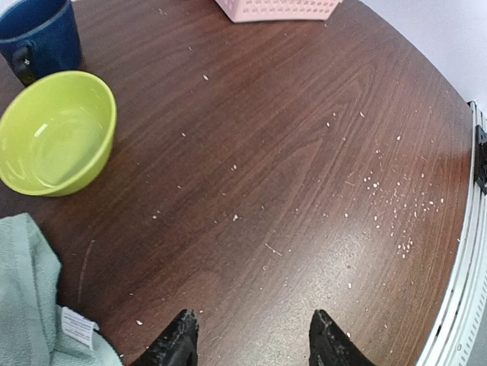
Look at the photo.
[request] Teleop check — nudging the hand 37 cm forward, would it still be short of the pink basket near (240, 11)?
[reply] no
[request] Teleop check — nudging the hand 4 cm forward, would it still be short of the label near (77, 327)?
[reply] no
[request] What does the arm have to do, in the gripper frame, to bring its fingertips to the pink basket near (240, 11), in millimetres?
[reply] left by 16 mm, up by 188 mm, forward by 299 mm
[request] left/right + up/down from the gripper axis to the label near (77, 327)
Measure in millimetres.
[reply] left by 132 mm, down by 67 mm
